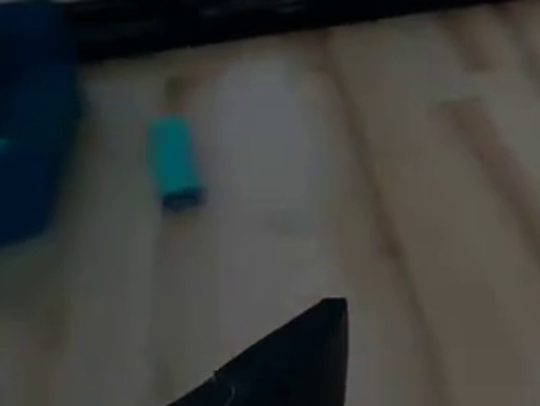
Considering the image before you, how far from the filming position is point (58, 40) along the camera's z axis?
18.60 inches

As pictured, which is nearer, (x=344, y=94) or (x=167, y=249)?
(x=167, y=249)

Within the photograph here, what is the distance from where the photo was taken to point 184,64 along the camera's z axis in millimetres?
519

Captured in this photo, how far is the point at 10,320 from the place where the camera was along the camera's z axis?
35.9cm

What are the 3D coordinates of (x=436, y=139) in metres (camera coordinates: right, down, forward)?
(0.113, -0.044, 0.402)

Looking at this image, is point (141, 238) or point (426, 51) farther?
point (426, 51)

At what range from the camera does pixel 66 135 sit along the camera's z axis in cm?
44.9

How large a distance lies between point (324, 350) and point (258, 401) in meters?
0.02

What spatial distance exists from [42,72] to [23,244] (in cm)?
13.3

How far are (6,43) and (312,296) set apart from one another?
0.31 metres

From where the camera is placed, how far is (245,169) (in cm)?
41.4

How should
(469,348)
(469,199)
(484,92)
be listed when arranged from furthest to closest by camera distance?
(484,92)
(469,199)
(469,348)

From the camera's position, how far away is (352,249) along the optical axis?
348 mm

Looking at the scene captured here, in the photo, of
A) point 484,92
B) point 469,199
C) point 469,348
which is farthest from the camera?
point 484,92

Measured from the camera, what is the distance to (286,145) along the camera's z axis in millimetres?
424

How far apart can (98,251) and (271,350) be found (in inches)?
12.53

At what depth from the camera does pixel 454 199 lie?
1.181 feet

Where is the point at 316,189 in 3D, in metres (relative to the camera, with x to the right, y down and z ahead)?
(0.031, -0.008, 0.387)

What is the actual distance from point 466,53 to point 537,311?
0.25 m

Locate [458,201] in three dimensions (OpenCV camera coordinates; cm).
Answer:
(11.5, -0.1, 35.8)

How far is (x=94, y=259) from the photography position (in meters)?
0.38

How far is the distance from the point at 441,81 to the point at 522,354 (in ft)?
0.78

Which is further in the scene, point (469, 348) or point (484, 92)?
point (484, 92)
